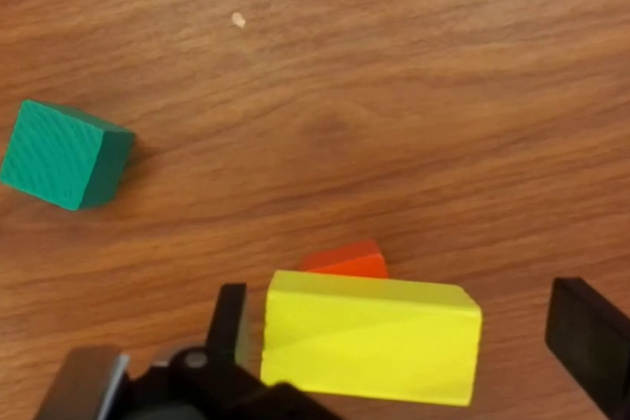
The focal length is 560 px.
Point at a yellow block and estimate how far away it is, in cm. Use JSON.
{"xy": [372, 338], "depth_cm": 16.2}
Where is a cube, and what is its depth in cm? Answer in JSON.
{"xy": [69, 148], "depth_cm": 19.2}
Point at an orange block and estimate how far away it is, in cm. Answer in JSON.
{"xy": [355, 260], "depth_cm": 19.2}
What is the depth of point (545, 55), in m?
0.20
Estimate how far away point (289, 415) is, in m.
0.09
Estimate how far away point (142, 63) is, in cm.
21.4
